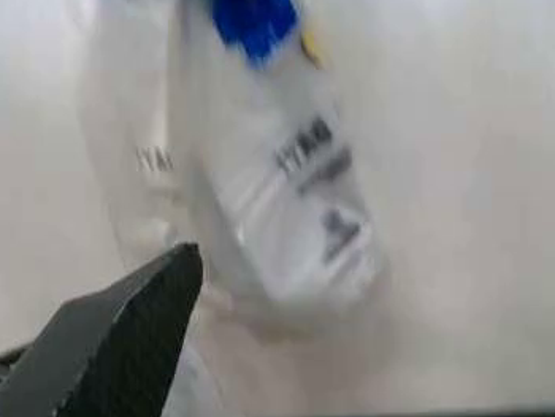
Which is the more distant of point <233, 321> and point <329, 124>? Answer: point <233, 321>
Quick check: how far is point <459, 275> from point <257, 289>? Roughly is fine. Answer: around 20 cm
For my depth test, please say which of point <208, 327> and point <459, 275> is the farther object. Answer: point <208, 327>
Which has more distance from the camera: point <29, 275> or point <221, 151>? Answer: point <29, 275>
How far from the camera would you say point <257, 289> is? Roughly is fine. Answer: around 46 cm
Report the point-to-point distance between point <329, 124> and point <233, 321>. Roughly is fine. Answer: around 18 cm
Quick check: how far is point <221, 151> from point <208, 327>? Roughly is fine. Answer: around 20 cm
